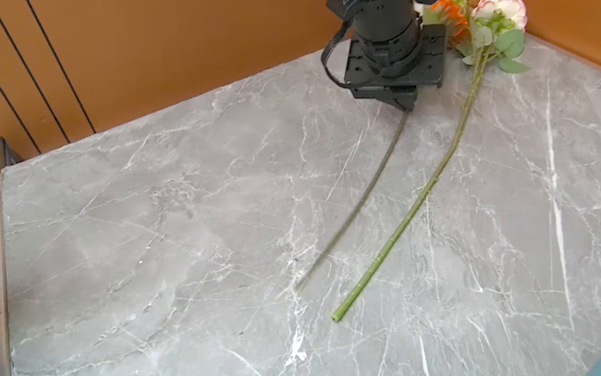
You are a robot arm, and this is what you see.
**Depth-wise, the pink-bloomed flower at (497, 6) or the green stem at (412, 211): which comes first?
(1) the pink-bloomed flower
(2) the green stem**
(2) the green stem

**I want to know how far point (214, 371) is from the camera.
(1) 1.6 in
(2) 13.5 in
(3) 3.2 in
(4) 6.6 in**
(2) 13.5 in

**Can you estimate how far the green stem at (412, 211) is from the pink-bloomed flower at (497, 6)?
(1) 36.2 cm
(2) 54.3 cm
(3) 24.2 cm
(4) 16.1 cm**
(1) 36.2 cm

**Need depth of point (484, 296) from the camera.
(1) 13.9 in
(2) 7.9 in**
(1) 13.9 in

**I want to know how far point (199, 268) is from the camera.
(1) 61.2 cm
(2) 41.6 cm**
(2) 41.6 cm

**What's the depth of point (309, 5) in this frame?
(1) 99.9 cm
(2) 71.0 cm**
(2) 71.0 cm

